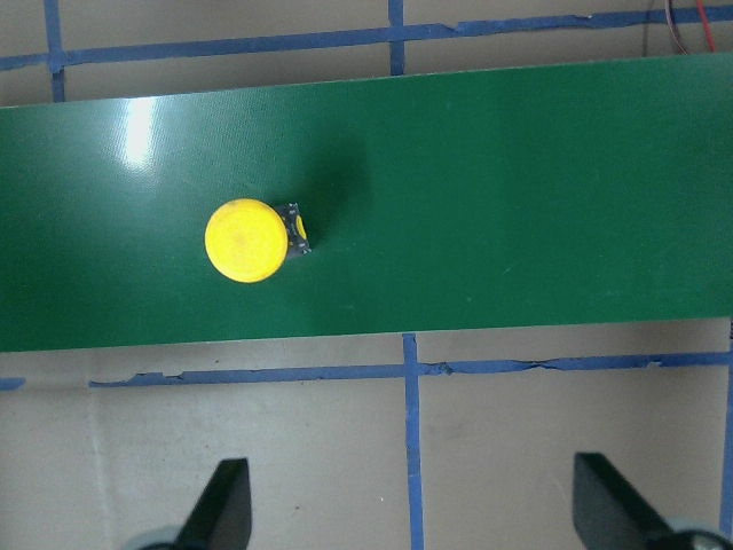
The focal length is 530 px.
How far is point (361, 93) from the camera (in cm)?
30.4
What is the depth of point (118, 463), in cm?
42.6
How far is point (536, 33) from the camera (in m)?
0.360
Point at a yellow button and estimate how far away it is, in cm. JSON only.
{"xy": [245, 237], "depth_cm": 25.5}
